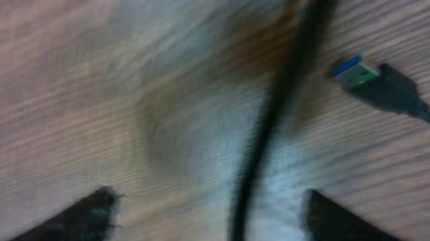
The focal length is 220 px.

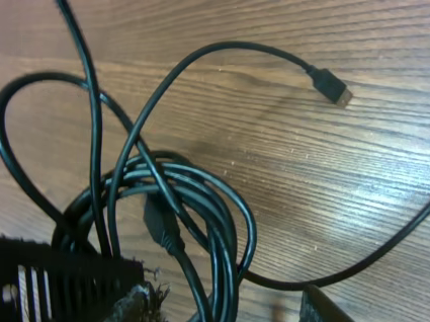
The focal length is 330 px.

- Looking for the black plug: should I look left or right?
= right
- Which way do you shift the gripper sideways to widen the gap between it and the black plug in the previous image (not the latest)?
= left
